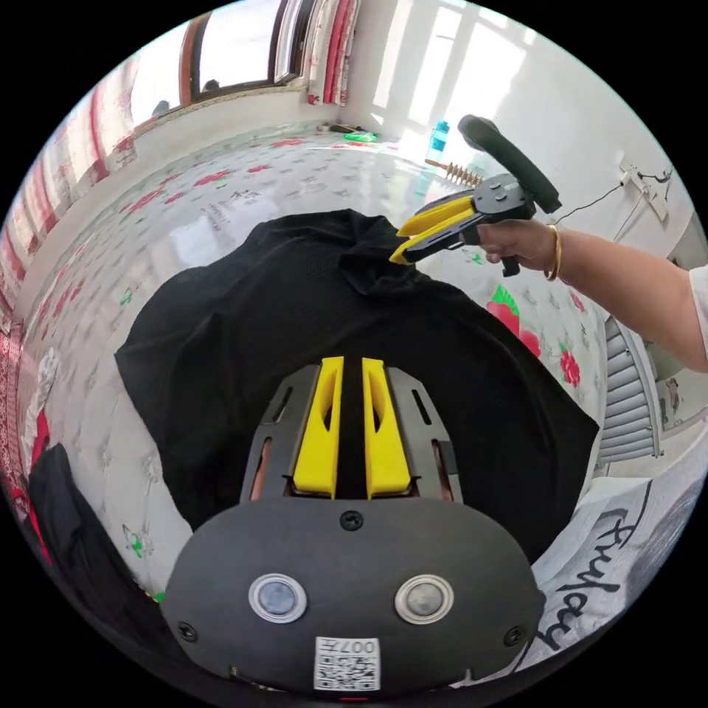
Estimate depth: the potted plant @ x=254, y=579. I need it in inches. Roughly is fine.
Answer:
I don't see any potted plant in this image.
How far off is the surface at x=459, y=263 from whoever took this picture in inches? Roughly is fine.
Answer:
approximately 15 inches
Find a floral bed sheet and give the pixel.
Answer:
x=221, y=199
